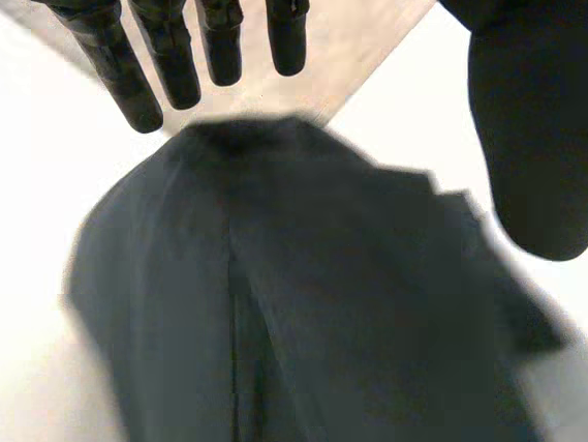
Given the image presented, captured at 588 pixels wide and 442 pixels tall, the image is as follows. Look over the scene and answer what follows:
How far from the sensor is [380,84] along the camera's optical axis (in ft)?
1.909

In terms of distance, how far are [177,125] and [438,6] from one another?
0.433 m

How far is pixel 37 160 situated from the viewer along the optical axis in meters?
0.487

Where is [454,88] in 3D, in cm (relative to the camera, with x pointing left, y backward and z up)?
(-16.5, -41.2, 13.6)

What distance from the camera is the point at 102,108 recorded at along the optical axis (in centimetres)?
57.5

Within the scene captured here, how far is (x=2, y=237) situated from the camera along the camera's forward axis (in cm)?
43.7

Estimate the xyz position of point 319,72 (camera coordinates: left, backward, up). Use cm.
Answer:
(-4.0, -62.7, 23.0)

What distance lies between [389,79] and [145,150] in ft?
1.202

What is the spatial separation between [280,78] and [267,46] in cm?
5.0

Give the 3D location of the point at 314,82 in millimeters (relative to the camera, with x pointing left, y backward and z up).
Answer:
(-32, -632, 218)

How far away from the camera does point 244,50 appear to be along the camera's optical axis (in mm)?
597

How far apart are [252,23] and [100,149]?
27.9 centimetres

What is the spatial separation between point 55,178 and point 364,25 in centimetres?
47.8

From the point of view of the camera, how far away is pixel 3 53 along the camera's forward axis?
1.677ft

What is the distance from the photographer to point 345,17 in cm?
59.4

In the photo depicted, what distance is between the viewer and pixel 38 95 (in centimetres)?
52.2

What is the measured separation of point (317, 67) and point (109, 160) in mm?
335

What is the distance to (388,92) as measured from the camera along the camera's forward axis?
1.778 feet
